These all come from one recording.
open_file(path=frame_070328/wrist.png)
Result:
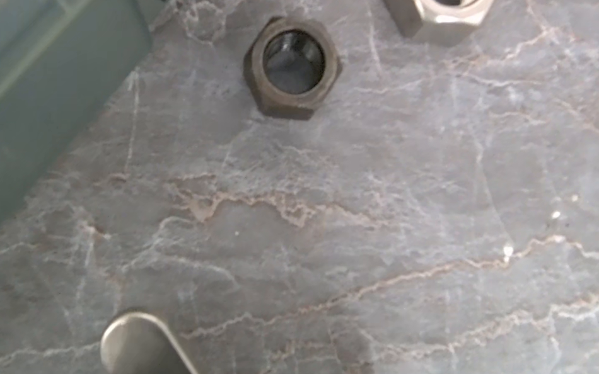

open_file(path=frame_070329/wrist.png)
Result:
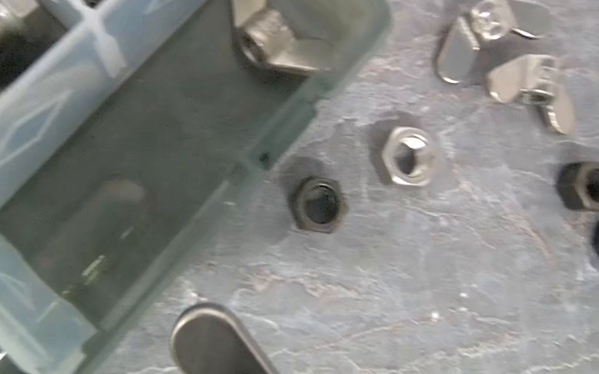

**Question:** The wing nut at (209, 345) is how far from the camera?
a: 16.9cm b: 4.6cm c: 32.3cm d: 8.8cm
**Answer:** d

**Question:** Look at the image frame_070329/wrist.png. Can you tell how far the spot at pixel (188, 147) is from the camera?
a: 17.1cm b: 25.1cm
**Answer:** a

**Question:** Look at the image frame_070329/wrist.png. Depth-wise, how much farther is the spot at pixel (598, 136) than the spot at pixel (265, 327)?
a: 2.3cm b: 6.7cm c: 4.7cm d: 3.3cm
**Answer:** c

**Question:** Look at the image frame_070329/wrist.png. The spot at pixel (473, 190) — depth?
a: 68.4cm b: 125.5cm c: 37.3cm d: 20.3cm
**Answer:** d

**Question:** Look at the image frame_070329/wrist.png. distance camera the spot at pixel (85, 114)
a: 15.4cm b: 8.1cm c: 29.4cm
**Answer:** a

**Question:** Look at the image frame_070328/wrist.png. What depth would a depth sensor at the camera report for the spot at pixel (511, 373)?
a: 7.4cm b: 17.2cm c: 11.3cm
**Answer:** c

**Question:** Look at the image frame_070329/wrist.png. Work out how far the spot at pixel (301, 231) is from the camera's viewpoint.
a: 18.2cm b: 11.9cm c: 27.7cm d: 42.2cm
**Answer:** a

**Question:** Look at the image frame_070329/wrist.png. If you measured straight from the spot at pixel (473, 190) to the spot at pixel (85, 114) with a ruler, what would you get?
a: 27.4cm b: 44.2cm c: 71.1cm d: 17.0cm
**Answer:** d

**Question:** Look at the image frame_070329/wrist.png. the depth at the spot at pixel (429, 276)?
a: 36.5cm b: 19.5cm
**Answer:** b

